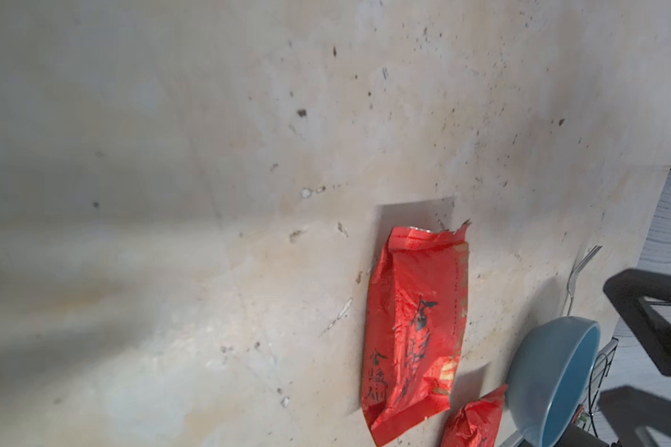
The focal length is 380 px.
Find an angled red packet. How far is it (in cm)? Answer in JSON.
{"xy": [416, 318], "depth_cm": 16.6}
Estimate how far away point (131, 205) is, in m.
0.10
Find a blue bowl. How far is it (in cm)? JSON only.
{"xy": [554, 359], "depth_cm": 30.7}
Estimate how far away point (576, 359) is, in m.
0.37
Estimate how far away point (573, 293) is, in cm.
39.4
